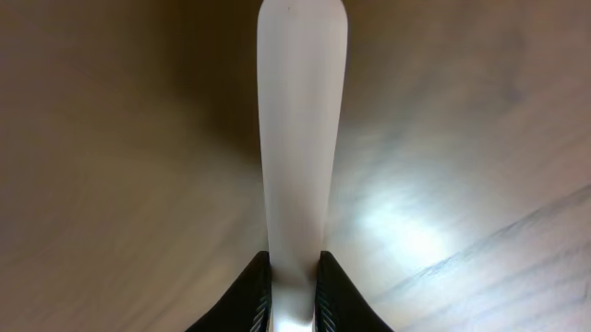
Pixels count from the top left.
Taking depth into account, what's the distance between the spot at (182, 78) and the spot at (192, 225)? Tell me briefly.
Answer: Approximately 0.061 m.
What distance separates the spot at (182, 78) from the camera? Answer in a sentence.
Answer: I'd say 0.105 m.
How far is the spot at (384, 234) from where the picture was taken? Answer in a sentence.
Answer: It's 0.122 m away.
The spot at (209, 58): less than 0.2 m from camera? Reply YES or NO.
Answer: YES
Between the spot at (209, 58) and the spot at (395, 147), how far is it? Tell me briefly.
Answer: Around 0.072 m, point to point.
